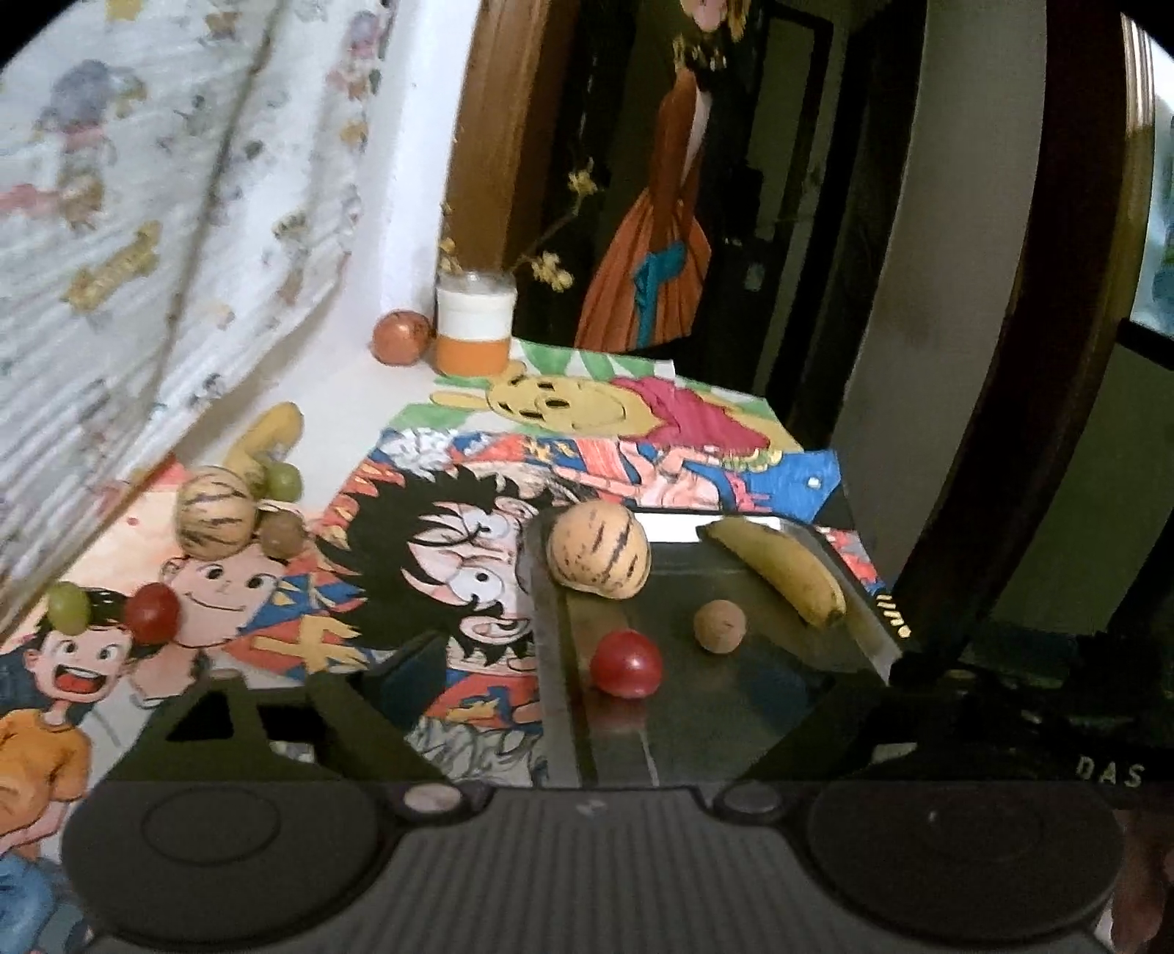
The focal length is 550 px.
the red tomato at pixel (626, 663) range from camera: 22.8cm.
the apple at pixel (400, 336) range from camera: 54.1cm.
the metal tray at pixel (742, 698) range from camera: 24.7cm.
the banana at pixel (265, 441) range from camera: 33.1cm.
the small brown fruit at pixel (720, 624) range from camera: 26.5cm.
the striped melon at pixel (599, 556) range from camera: 26.8cm.
